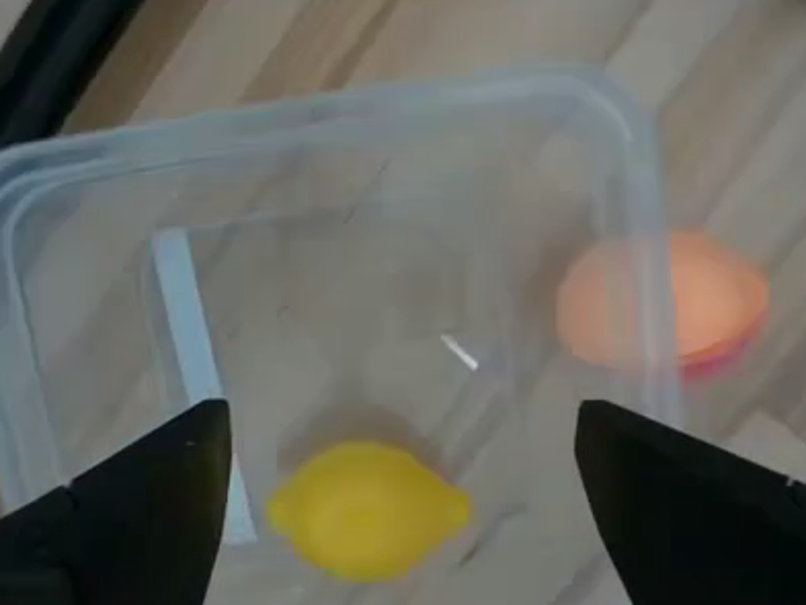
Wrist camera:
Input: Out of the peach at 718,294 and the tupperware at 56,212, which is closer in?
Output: the peach
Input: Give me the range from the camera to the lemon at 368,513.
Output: roughly 202 millimeters
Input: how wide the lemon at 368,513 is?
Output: roughly 49 millimeters
